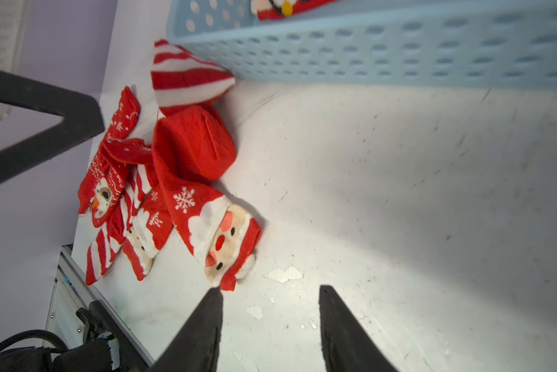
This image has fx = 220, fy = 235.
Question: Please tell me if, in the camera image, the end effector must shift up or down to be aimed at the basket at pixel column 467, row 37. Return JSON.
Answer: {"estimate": "up"}

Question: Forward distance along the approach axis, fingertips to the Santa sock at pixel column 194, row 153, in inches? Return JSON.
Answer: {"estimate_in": 5.8}

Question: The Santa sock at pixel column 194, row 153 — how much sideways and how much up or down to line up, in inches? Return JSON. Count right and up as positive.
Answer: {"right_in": -3.1, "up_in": 0.3}

